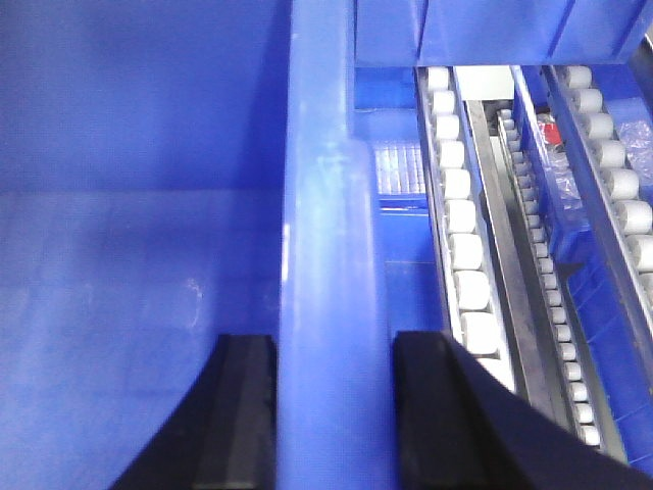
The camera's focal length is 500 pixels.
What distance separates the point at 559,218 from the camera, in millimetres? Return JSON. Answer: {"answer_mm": 944}
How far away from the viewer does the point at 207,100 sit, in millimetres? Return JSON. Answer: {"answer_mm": 252}
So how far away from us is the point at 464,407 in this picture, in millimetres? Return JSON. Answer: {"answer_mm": 88}
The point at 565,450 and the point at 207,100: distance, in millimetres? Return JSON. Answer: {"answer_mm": 225}
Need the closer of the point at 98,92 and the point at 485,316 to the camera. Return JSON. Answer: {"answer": "point at 98,92"}
